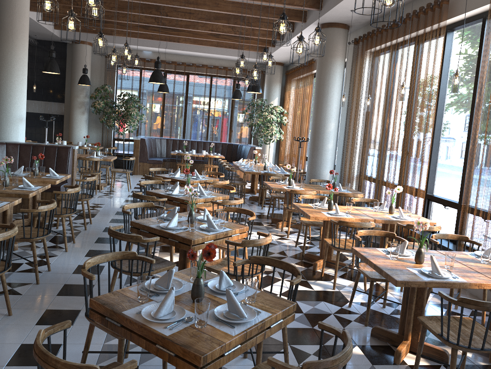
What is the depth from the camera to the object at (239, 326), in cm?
230.4
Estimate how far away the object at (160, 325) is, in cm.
224.3
